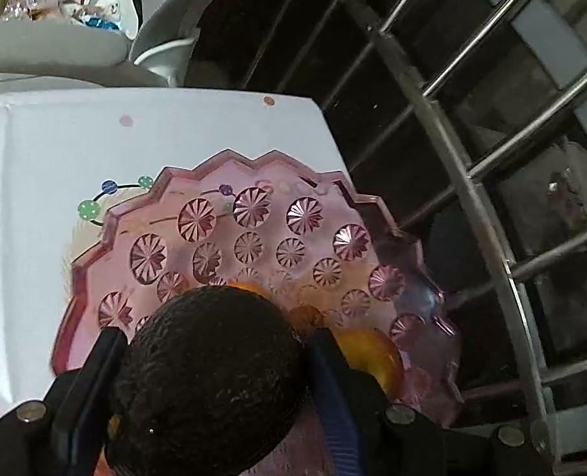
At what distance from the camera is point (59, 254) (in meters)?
0.24

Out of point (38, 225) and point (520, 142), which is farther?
point (520, 142)

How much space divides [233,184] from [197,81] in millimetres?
649

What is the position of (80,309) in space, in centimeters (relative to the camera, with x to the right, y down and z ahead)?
(-10.4, 3.7, 17.4)

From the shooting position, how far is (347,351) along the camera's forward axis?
0.24 meters

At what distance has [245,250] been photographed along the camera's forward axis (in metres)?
0.28

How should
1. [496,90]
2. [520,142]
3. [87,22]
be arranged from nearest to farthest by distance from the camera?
[520,142]
[496,90]
[87,22]

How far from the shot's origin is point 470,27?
377 mm

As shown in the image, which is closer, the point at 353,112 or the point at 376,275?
the point at 376,275

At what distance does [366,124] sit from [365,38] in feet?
0.41

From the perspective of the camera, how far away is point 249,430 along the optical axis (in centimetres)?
8.2

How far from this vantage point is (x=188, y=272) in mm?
256

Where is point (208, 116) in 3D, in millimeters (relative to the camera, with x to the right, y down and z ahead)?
(-76, -114, 352)

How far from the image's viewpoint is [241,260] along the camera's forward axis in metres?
0.28

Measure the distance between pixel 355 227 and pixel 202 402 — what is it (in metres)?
0.24

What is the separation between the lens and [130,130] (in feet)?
1.01

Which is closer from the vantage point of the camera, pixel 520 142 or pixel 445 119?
pixel 520 142

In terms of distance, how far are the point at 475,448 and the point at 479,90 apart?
42.5 centimetres

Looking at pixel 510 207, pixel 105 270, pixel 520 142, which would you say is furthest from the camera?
pixel 510 207

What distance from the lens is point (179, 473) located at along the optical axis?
74 millimetres

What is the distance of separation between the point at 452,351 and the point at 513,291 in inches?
5.69

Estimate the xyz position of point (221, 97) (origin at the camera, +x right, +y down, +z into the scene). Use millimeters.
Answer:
(-67, -139, 370)

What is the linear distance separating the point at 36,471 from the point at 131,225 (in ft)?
0.56
